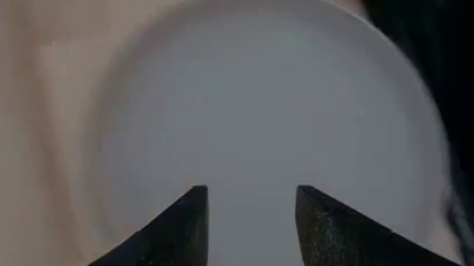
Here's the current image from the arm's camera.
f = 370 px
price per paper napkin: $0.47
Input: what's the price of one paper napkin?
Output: $0.47
Input: Need to know: does aligning with the grey plate @ x=269, y=127 require a leftward move of the jaws?
Output: no
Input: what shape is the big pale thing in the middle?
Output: it's round, like a disc.
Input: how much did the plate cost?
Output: can't tell from the photo
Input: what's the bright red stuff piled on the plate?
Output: nothing, the plate is empty
